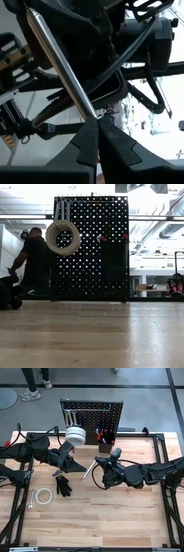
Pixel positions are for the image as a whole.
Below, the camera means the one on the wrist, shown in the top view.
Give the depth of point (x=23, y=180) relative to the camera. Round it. About 3 cm from the camera.
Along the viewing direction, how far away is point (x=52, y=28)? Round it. Looks like 14 cm.
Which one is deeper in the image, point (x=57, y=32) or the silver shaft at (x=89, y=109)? The more distant is point (x=57, y=32).
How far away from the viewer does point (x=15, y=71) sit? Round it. The depth is 21 cm.
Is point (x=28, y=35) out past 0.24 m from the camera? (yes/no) No.
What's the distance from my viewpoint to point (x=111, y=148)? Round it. Roughly 7 cm from the viewpoint.
